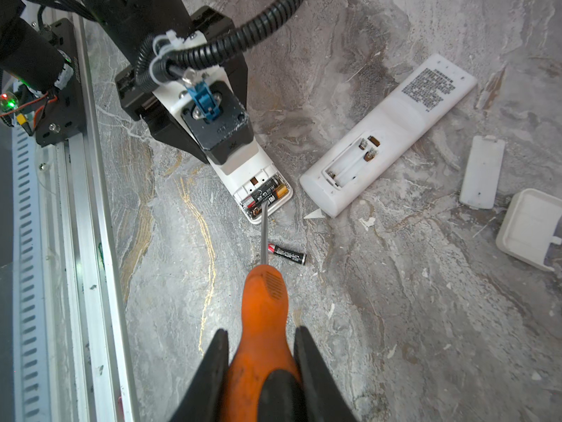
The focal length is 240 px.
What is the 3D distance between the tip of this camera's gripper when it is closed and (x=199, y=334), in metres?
0.160

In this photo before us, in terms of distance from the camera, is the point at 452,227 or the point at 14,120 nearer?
the point at 452,227

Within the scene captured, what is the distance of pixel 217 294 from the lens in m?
0.230

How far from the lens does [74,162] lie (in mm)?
282

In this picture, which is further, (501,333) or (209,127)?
(501,333)

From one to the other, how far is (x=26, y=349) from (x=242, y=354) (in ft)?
1.067

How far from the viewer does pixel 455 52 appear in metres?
0.263

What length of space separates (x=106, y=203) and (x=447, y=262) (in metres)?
0.361

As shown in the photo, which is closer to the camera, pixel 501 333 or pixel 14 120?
pixel 501 333

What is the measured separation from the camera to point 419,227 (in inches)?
8.99

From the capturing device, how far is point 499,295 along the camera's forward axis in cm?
21.2

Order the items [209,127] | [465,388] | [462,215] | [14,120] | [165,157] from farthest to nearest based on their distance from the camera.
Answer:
[14,120] > [165,157] > [462,215] > [465,388] > [209,127]

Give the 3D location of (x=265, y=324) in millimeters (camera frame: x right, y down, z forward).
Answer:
(-6, 41, 91)

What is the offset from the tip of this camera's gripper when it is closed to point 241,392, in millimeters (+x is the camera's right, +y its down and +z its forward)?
(-1, -2, -29)

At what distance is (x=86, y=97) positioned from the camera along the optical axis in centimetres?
30.4

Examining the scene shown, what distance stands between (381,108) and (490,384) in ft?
0.750

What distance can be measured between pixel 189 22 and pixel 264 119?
0.383 feet

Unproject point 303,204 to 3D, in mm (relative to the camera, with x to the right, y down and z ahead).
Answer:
(21, -7, 242)

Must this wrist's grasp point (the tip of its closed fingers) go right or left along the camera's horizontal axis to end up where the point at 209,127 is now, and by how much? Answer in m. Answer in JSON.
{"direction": "left", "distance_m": 0.033}

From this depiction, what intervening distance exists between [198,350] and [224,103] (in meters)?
0.209

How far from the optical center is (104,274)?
0.246m

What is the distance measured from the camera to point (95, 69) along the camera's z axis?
1.026 feet

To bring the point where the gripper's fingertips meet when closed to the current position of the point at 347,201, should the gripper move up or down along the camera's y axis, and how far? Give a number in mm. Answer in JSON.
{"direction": "up", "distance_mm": 57}

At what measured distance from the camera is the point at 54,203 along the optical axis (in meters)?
0.270

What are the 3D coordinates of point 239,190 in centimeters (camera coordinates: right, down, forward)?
(-4.4, -1.9, 23.5)

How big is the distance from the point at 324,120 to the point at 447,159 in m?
0.122

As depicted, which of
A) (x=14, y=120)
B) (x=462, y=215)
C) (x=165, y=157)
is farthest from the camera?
(x=14, y=120)
